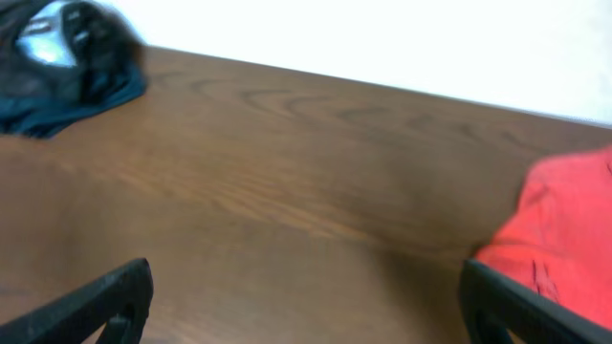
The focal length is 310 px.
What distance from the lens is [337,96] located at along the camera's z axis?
2.054ft

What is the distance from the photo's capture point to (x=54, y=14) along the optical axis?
539 mm

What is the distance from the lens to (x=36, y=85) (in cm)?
54.0

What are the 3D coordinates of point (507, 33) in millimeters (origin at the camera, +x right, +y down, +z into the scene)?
(327, -219, 493)

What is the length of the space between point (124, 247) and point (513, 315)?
0.496m

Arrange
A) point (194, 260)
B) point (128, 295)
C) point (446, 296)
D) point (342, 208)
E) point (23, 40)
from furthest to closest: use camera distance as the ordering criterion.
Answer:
point (23, 40)
point (342, 208)
point (194, 260)
point (446, 296)
point (128, 295)

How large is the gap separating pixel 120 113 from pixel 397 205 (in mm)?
548

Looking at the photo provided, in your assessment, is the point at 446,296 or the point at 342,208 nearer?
the point at 446,296

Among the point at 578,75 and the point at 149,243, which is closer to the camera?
the point at 149,243

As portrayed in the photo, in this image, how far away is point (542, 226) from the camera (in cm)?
44.4

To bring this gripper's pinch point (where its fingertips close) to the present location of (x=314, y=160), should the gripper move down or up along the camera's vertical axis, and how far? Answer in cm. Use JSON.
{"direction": "up", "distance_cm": 5.3}

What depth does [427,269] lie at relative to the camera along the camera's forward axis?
0.428m

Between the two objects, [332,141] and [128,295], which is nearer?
[128,295]

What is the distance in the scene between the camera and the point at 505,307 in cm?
7.4

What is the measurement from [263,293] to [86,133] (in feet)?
1.488

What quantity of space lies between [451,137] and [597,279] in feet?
0.928

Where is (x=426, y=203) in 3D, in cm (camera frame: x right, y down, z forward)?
(19.5, 5.1, 48.7)

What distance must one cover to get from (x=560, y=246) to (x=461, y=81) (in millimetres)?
318

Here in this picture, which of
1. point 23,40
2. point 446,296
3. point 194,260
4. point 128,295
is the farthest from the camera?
point 23,40

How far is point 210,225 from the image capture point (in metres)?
0.469

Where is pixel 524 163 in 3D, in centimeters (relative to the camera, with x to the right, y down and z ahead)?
(38.0, -1.2, 52.8)

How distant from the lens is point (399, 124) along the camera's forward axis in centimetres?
58.1

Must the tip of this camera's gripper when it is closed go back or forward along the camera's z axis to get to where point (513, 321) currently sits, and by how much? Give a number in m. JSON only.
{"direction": "back", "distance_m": 0.024}

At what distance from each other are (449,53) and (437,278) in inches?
15.06

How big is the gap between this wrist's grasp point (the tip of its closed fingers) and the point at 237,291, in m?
0.355

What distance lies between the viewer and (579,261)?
0.415m

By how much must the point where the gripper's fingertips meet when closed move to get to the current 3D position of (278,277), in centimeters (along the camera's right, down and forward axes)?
(-3.3, 11.2, 33.0)
